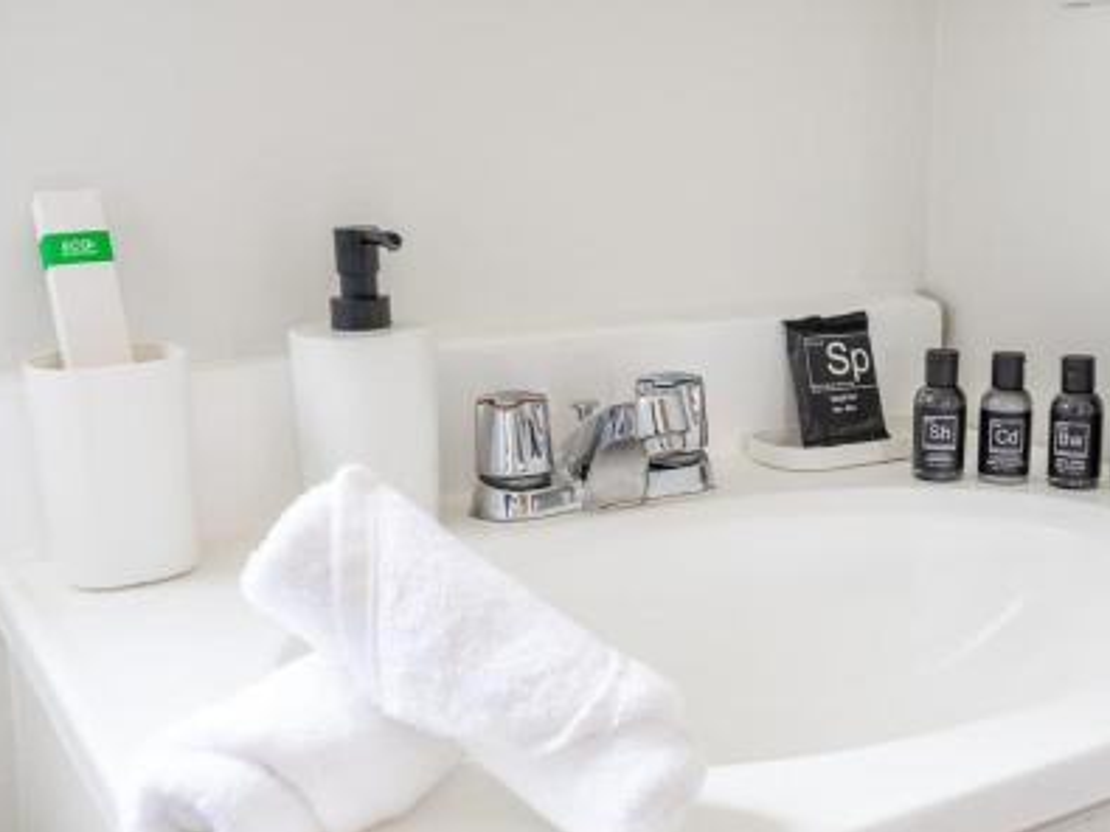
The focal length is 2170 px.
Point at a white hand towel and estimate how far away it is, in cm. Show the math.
Pixel: (479, 664)
Edge pixels: (282, 518), (681, 810)
Size in pixels = √((681 - 282)² + (810 - 518)²) = 494 px
Actual size ≈ 19.3 cm
Distance from the camera = focal length × actual size / size in pixels = 2170 × 19.3 / 494 = 84.8 cm
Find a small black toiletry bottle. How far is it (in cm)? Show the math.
Pixel: (1074, 428)
Edge pixels: (1074, 487), (1080, 355)
Size in pixels = √((1080 - 1074)² + (487 - 355)²) = 132 px
Actual size ≈ 7.7 cm
Distance from the camera = focal length × actual size / size in pixels = 2170 × 7.7 / 132 = 126.6 cm
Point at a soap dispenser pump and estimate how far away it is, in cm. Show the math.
Pixel: (366, 378)
Edge pixels: (347, 229), (392, 484)
Size in pixels = √((392 - 347)² + (484 - 229)²) = 259 px
Actual size ≈ 13.8 cm
Distance from the camera = focal length × actual size / size in pixels = 2170 × 13.8 / 259 = 115.6 cm
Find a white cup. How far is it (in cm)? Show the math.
Pixel: (116, 465)
Edge pixels: (105, 366), (127, 583)
Size in pixels = √((127 - 105)² + (583 - 366)²) = 218 px
Actual size ≈ 10.8 cm
Distance from the camera = focal length × actual size / size in pixels = 2170 × 10.8 / 218 = 107.5 cm
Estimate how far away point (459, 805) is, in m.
0.88
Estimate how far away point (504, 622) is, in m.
0.86
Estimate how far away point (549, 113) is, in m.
1.28
